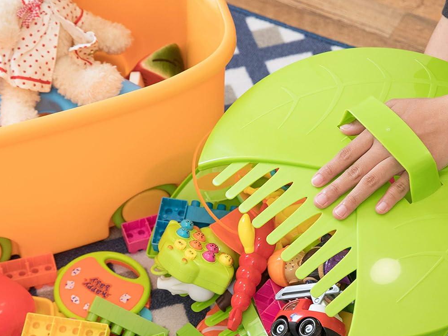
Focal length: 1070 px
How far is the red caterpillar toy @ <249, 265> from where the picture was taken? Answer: 118.2 centimeters or so.
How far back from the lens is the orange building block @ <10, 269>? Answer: Its depth is about 122.5 centimeters.
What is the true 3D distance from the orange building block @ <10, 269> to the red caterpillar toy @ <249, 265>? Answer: About 27.8 centimeters apart.
